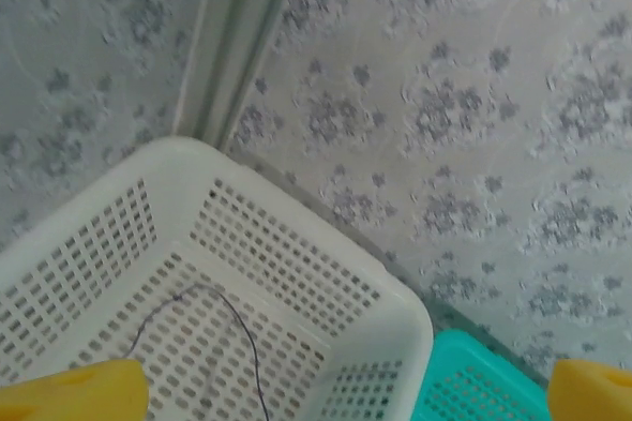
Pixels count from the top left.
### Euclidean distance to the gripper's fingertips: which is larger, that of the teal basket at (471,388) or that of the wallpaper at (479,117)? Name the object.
The teal basket.

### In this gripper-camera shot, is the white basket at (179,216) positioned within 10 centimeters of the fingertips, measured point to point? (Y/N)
N.

